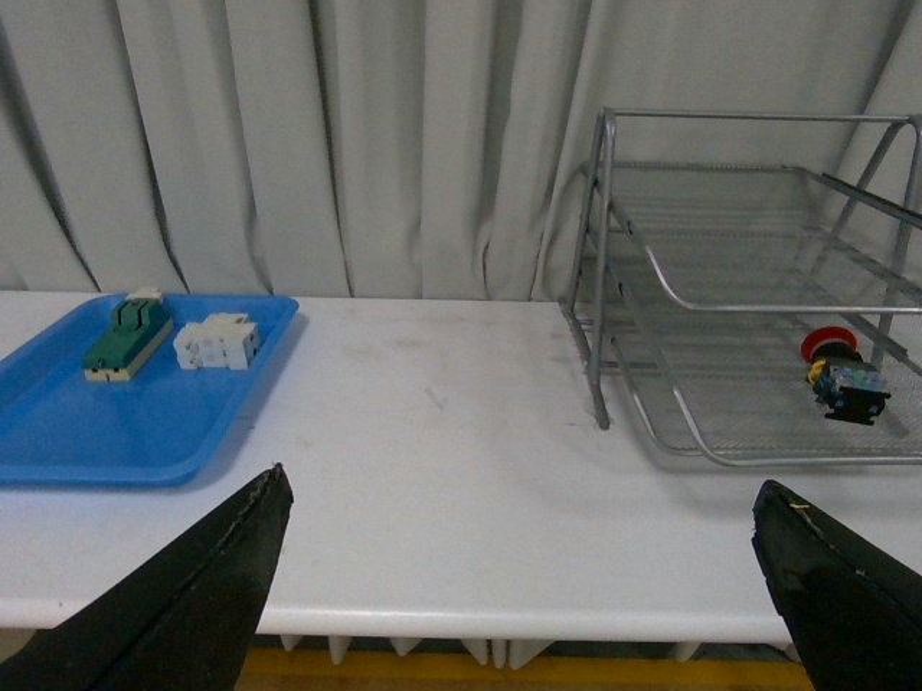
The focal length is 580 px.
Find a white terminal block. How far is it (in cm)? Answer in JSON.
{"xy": [218, 344], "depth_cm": 58.8}
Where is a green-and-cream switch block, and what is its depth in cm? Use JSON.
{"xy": [123, 339], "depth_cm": 60.2}
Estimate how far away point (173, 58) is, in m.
0.586
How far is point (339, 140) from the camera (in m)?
0.628
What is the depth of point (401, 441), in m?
0.514
